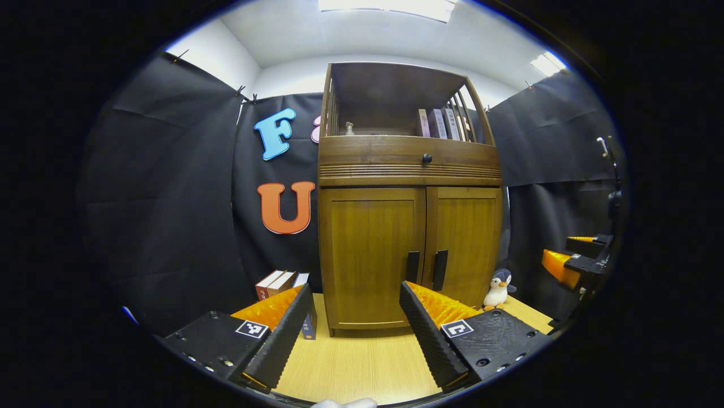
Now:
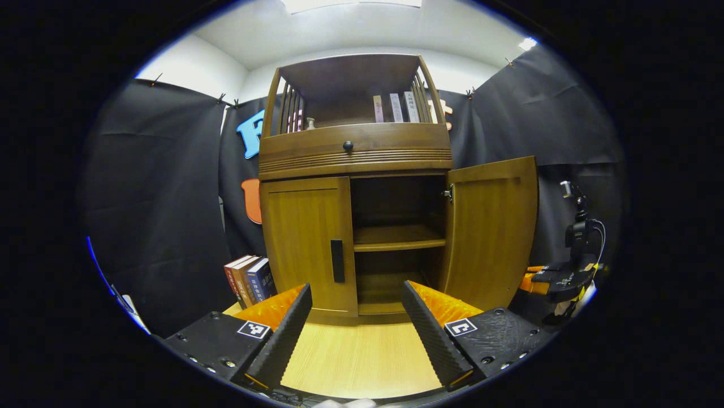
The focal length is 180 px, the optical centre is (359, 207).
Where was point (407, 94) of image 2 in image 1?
[448, 111]
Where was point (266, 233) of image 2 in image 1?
[323, 245]
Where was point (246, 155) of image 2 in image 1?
[265, 156]
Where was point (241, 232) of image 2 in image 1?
[255, 243]
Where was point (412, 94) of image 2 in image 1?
[452, 111]
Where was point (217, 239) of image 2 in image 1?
[227, 250]
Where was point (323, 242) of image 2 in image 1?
[393, 256]
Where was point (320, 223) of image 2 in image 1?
[393, 236]
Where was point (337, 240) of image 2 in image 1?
[415, 253]
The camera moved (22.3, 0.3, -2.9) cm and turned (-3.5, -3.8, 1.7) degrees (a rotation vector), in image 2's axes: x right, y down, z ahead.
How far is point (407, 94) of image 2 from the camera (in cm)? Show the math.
Same point in image 1: (448, 111)
Lens distortion: too large to triangulate
Estimated depth ≈ 61.2 cm
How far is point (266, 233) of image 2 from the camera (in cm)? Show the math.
Same point in image 1: (323, 245)
Lens distortion: too large to triangulate
Estimated depth ≈ 49.2 cm
